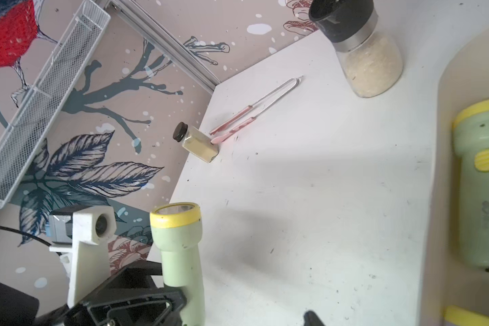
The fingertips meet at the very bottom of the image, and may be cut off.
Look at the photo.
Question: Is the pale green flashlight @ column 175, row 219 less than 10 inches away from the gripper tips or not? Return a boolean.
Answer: True

